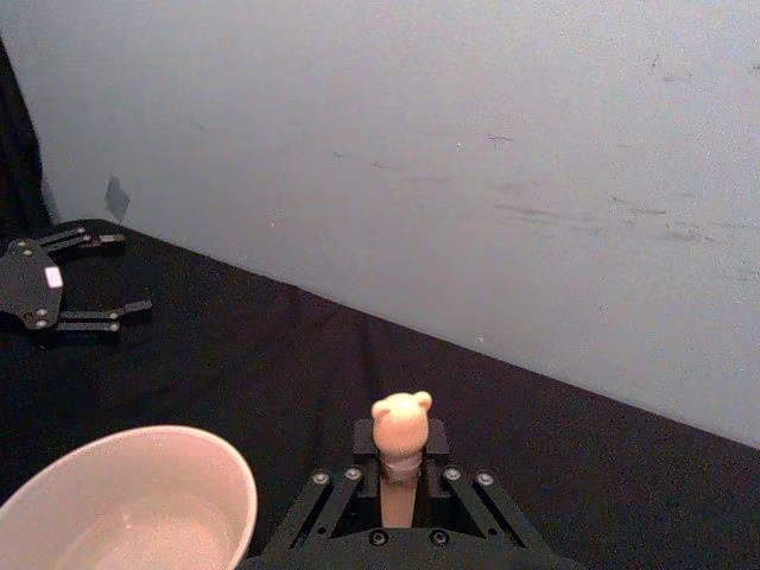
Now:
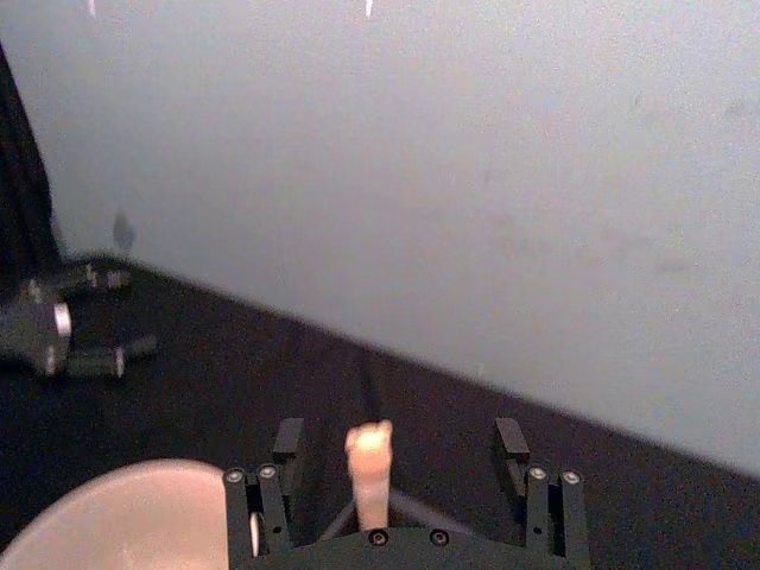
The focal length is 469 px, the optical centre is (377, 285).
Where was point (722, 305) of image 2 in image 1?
[729, 279]
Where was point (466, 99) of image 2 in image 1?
[476, 59]
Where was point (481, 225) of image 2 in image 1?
[487, 192]
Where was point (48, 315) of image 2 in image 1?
[38, 277]
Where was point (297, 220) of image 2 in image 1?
[296, 184]
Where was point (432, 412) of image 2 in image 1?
[431, 381]
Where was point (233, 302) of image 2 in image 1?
[229, 268]
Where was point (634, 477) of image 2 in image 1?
[631, 448]
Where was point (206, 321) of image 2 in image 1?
[201, 286]
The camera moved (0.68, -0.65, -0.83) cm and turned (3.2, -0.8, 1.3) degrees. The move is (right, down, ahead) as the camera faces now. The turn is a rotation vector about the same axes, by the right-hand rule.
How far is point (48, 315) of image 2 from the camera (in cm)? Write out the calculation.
Match in image 1: (38, 277)
Lens distortion: small
Corrected for the turn = (38, 277) rotated by (-3.2, 0.8, -1.3) degrees = (48, 311)
Disparity in y = 311 - 315 = -4 px, too small to triangulate
Depth ≈ 34.1 cm
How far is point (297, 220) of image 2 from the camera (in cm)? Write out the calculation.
Match in image 1: (296, 184)
Lens distortion: small
Corrected for the turn = (296, 184) rotated by (-3.2, 0.8, -1.3) degrees = (302, 213)
Disparity in y = 213 - 220 = -7 px, too small to triangulate
Depth ≈ 56.5 cm
